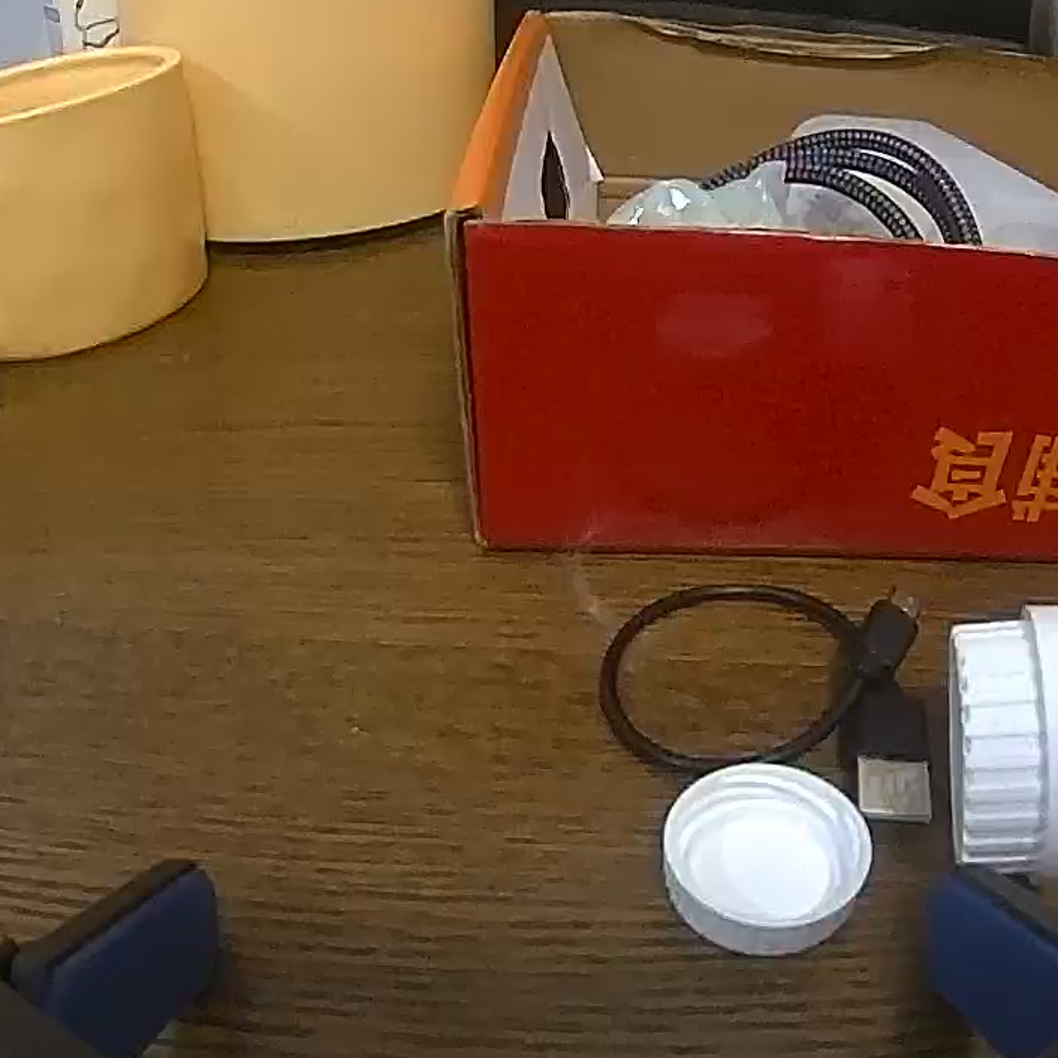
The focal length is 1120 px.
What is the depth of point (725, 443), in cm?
20.7
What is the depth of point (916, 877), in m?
0.16
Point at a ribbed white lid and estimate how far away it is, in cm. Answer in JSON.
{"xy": [1018, 775], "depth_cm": 13.9}
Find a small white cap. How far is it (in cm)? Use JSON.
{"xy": [769, 856], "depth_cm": 15.5}
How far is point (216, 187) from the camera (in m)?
0.35
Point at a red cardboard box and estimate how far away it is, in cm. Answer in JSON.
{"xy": [660, 389], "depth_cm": 19.9}
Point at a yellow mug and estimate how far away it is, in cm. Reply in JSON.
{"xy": [45, 187], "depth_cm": 27.4}
